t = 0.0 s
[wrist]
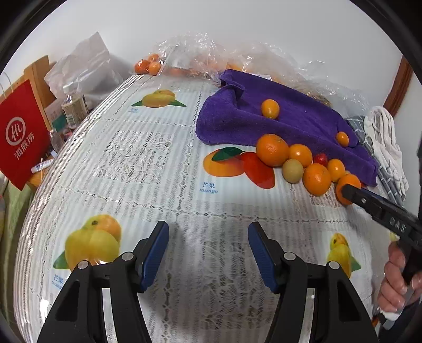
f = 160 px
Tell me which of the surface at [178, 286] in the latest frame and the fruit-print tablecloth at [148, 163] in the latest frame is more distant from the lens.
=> fruit-print tablecloth at [148, 163] in the latest frame
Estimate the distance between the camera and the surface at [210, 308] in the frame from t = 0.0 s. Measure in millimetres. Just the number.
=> 91
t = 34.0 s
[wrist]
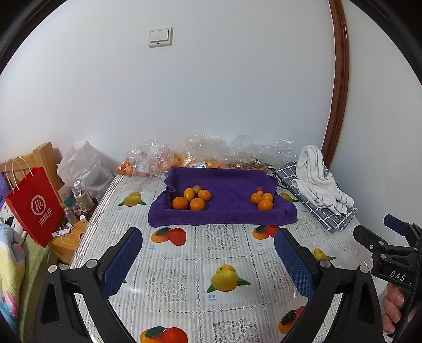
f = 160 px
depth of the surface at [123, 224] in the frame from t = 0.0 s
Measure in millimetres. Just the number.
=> 118
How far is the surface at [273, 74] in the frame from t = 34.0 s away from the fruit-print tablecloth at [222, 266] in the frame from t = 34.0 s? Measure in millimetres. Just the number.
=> 668
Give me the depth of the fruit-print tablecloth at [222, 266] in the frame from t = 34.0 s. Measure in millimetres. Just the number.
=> 302
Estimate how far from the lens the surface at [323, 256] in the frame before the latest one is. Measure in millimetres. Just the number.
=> 123
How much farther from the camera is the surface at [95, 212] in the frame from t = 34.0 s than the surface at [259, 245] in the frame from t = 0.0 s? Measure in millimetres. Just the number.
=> 309
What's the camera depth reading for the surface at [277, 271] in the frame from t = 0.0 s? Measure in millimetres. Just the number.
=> 66
